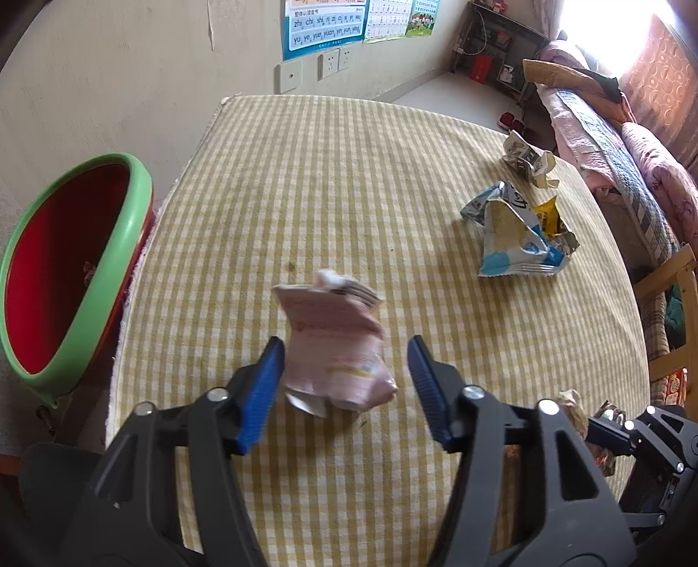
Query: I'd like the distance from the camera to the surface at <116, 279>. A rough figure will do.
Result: The camera is 5 inches from the surface at <116, 279>.
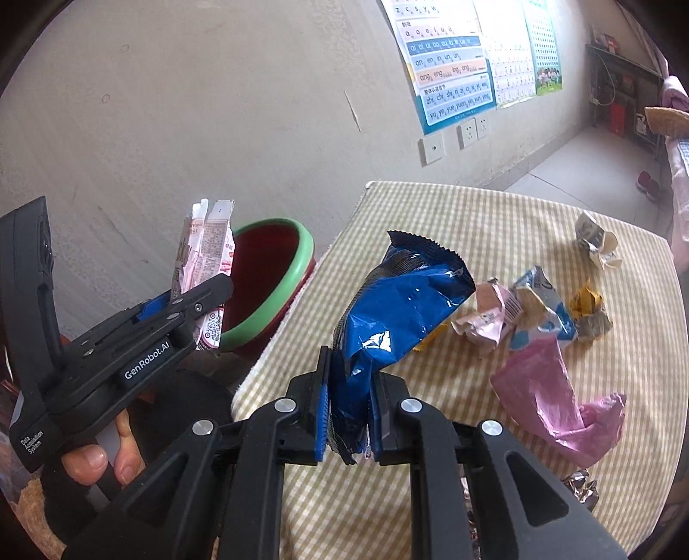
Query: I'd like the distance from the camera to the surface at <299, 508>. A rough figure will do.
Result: The camera is 7 inches from the surface at <299, 508>.
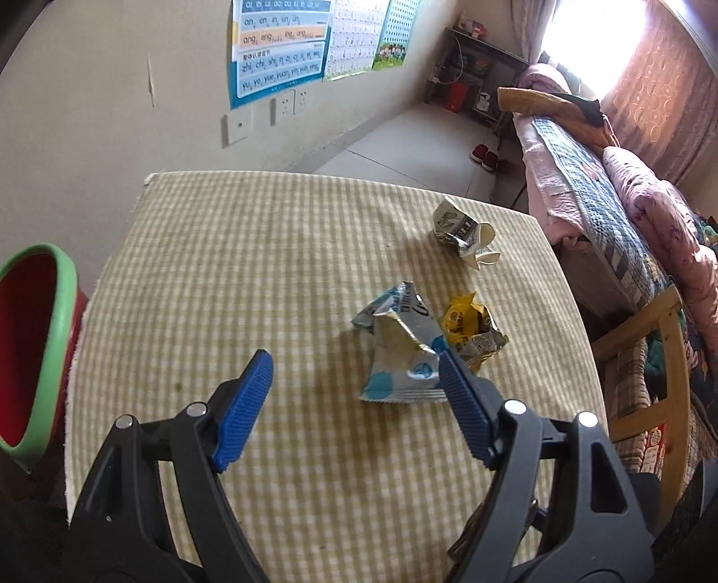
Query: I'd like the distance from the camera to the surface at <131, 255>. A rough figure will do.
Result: The camera is 8 inches from the surface at <131, 255>.
